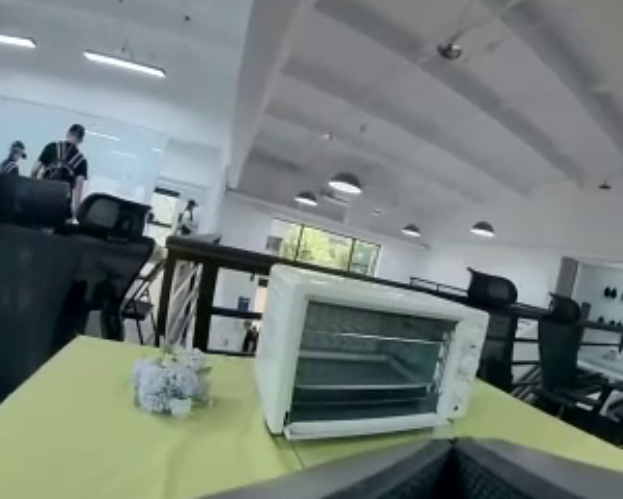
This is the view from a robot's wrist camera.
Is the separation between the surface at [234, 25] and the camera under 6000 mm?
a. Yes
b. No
a
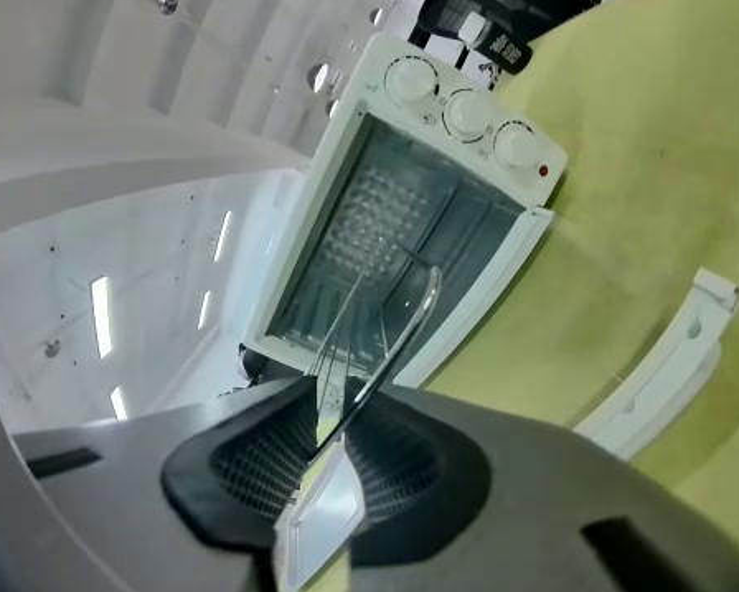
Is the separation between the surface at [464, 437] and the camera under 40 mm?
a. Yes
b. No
b
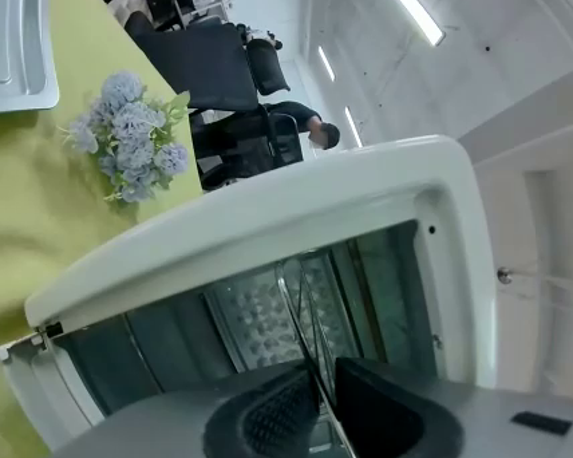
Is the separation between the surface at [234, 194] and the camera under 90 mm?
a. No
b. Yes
b
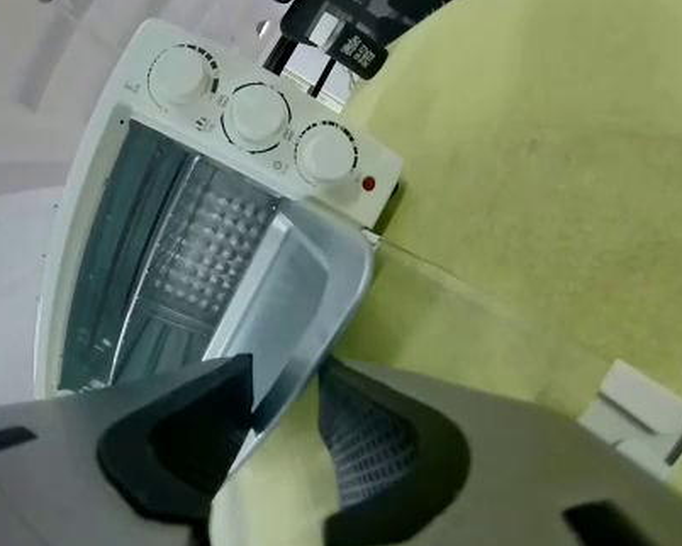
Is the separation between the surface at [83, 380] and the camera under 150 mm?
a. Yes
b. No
b
